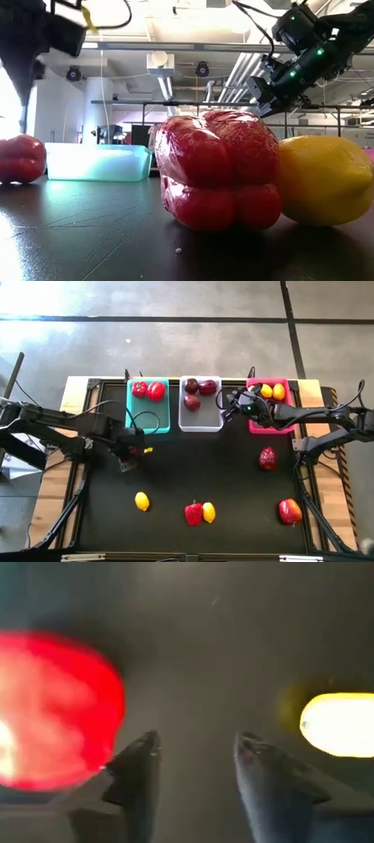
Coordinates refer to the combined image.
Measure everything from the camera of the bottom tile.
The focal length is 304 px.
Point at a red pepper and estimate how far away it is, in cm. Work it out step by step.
Position in the image: (34, 720)
Endpoints: (26, 789), (42, 634)
Apparent span = √((42 - 26)² + (789 - 634)²) = 156 px
True span ≈ 8.1 cm
Depth = focal length × true span / apparent span = 304 × 8.1 / 156 = 15.8 cm
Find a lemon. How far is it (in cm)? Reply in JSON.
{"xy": [350, 723], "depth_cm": 21.0}
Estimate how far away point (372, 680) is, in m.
0.252
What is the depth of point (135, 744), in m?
0.088
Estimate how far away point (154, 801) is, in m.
0.096
